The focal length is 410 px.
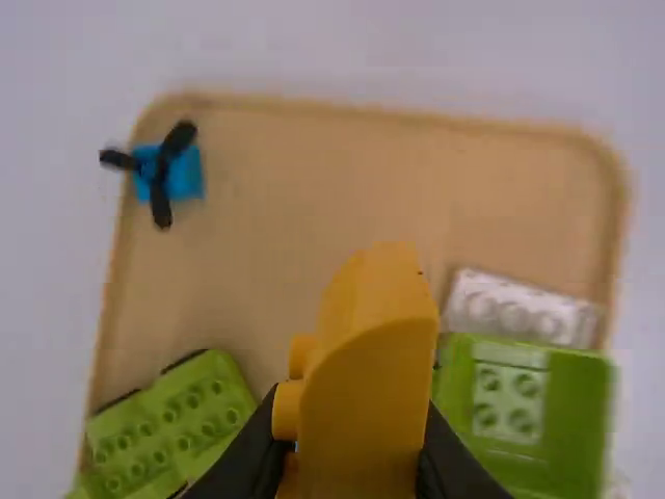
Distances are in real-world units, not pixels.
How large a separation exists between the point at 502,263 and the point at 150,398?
201 mm

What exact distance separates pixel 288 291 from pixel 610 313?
167 millimetres

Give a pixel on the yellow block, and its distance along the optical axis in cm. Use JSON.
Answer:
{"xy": [373, 385], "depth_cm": 6.6}

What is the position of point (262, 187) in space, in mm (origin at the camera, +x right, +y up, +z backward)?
(-46, 39, -238)

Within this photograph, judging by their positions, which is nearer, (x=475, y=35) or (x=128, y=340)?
(x=475, y=35)

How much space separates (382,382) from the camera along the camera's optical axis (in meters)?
0.066

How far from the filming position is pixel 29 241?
0.896ft

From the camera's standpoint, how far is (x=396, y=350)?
0.065m

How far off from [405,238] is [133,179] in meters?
0.175

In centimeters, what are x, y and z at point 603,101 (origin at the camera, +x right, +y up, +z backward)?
(13.4, 7.8, -20.5)

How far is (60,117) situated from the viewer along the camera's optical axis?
0.893 feet

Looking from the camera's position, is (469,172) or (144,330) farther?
(144,330)

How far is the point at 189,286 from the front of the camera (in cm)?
24.4

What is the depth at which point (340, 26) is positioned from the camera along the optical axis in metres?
0.236

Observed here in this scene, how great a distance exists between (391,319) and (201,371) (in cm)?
18.5

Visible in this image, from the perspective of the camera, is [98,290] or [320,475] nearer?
[320,475]

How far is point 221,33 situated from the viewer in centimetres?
25.1

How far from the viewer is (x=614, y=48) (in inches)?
8.09
